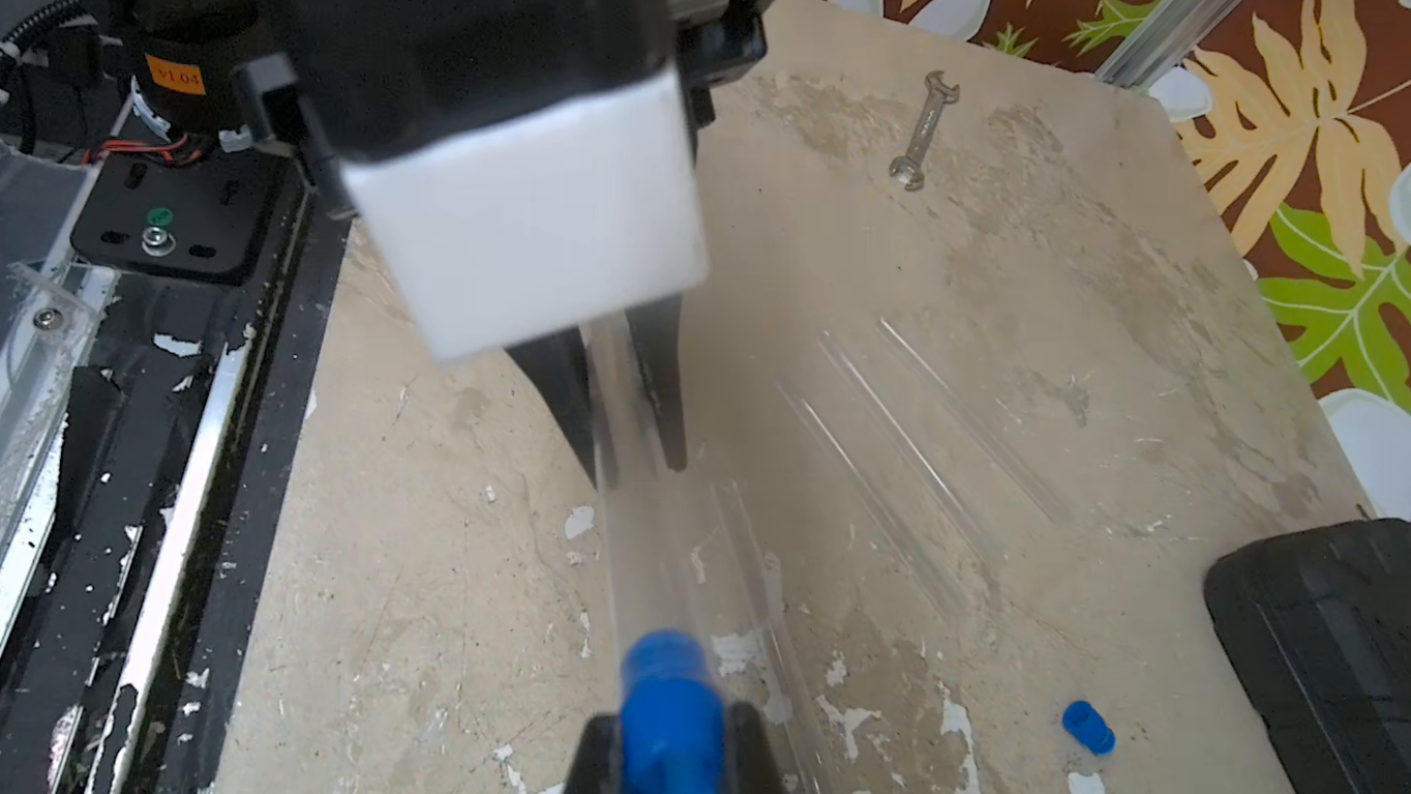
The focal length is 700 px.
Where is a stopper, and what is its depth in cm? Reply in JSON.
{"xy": [668, 761], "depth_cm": 8.4}
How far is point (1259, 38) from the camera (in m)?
0.63
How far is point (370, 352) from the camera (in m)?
0.34
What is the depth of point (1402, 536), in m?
0.39
